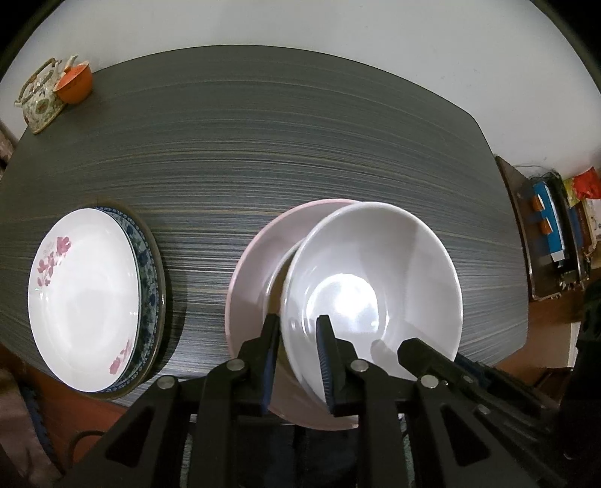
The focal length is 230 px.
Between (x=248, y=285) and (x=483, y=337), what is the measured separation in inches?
13.42

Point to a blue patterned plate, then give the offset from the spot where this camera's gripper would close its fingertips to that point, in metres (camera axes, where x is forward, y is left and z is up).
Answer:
(148, 263), offset (0.038, 0.127, 0.030)

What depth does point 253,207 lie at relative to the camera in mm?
221

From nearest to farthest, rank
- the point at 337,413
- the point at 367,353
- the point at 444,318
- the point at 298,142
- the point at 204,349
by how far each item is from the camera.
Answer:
the point at 337,413 → the point at 444,318 → the point at 367,353 → the point at 204,349 → the point at 298,142

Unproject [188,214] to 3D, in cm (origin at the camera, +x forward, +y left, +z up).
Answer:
(20.7, 10.9, 4.3)

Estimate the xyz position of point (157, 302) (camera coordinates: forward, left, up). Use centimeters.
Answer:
(16.1, 11.5, -3.7)

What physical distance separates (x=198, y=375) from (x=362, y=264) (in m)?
0.170

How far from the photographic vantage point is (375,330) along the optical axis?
0.151m

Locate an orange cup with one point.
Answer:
(75,85)

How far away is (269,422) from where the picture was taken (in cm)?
18.0

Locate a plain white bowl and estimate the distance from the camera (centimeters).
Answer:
(376, 278), 15.2 centimeters

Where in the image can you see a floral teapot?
(40, 101)

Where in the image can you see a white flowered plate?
(83, 297)

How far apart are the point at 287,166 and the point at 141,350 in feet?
0.751

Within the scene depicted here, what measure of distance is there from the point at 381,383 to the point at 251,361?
0.048 metres

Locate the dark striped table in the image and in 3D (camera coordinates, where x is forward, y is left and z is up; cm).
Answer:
(301,143), at (24.9, -0.3, 13.4)

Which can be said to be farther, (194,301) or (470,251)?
(470,251)

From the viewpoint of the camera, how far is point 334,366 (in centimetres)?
7.7

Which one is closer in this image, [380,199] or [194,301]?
[194,301]

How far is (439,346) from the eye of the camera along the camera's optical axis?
0.390 ft

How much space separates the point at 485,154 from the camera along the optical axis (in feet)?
1.165

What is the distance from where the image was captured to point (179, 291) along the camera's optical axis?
191mm

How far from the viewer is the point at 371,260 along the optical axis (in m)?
0.147
